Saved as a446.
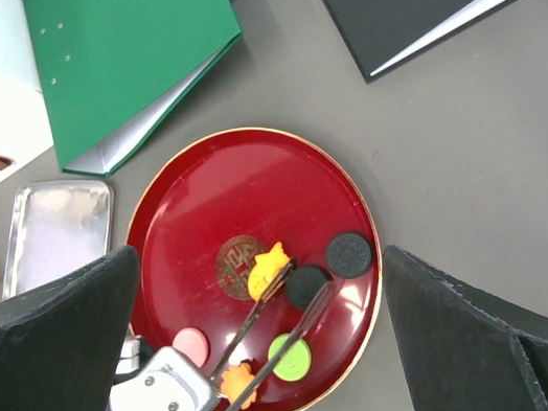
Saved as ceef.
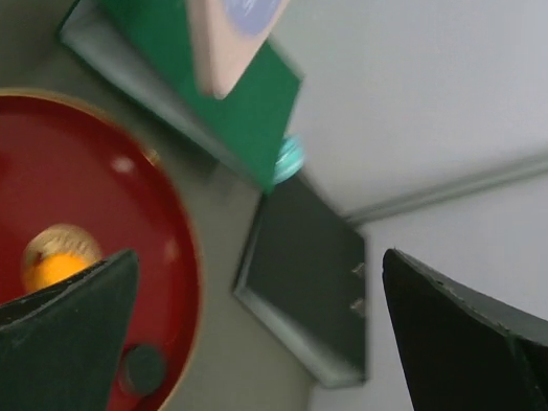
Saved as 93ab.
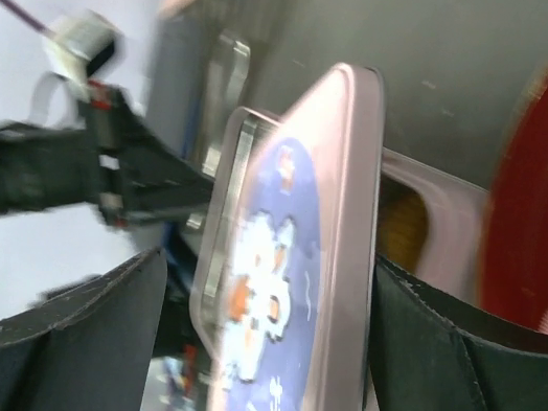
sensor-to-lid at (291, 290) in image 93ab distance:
145 mm
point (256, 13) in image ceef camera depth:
267 mm
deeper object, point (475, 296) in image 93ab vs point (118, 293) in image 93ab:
point (475, 296) in image 93ab
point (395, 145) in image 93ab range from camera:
243 mm
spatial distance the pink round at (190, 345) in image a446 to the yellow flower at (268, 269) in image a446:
129 mm
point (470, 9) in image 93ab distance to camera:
206 mm
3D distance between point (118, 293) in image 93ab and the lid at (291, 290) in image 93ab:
64 mm
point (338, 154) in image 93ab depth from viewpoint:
127 mm
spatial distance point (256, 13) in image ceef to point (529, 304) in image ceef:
586 mm
